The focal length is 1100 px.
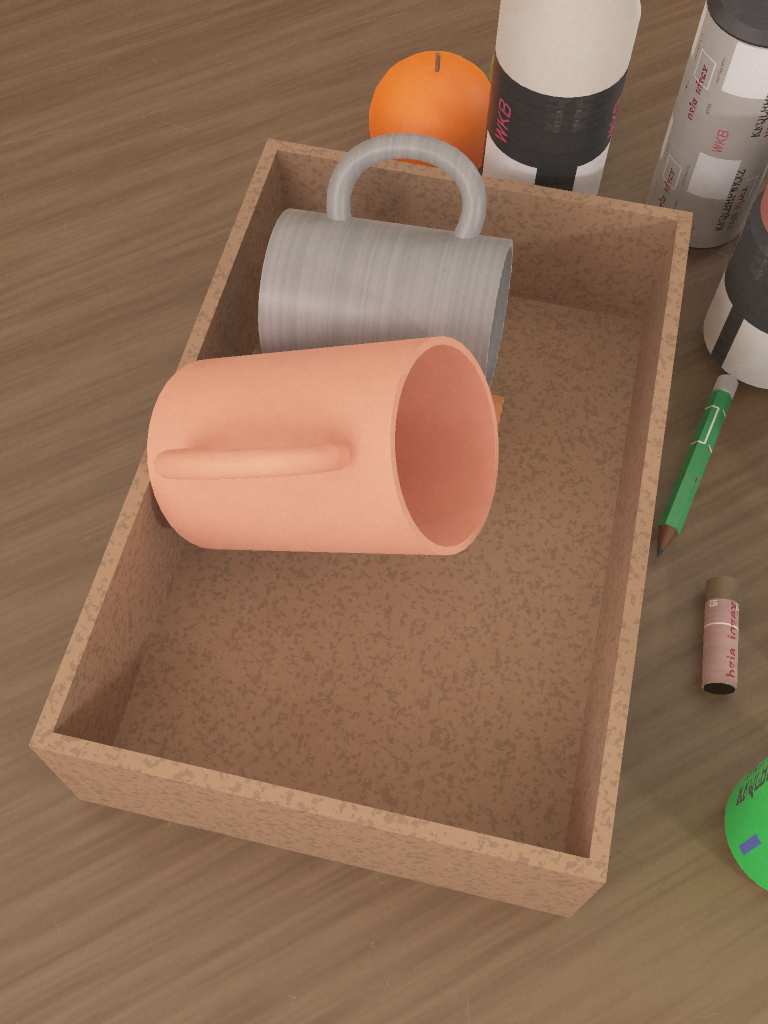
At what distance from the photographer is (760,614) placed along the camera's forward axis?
48.7cm

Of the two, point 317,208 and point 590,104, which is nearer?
point 590,104

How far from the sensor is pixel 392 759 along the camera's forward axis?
1.481 ft

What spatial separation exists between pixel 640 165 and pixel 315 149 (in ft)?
0.67

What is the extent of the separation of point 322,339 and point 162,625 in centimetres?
14.2

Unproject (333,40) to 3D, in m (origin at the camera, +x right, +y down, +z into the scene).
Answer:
(-0.030, -0.284, 0.663)

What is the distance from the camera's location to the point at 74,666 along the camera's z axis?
1.291 ft

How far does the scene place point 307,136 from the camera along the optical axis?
62.5cm

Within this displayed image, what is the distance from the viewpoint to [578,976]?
1.363 feet

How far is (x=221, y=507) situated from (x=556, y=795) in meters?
0.18

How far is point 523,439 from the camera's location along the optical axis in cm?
52.6

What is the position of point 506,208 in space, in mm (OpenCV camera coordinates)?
(57, -142, 515)

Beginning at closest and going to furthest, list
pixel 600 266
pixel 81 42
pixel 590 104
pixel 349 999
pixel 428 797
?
1. pixel 349 999
2. pixel 428 797
3. pixel 590 104
4. pixel 600 266
5. pixel 81 42

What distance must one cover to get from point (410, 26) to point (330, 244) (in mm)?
298

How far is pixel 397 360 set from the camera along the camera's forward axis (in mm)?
381

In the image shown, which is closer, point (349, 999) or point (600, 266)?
point (349, 999)

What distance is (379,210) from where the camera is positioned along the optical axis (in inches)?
21.06
